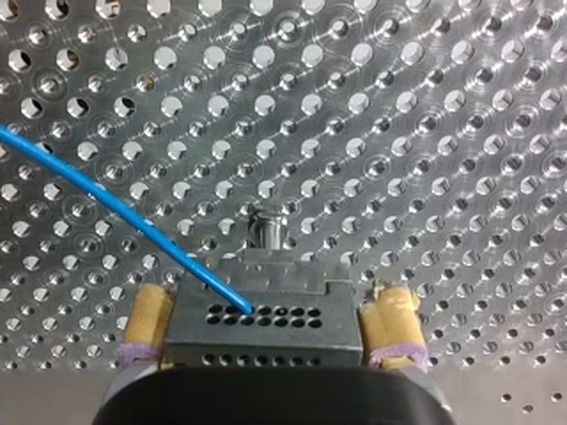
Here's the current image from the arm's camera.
Next, the distance between the spot at (128, 131) and the grey connector at (263, 323).
Around 13.7 cm, point to point.
In this picture, how far from the camera is the grey connector at (263, 323)?
13.4 cm.
Could you check which is nearer to the camera, the spot at (466, 119) or the spot at (404, 321)?
The closer one is the spot at (404, 321).
distance from camera to the spot at (521, 153)?
24.6 cm or so.
Give me the direct distance from the spot at (466, 119) to the spot at (381, 135).
Best guess: 3.7 cm.
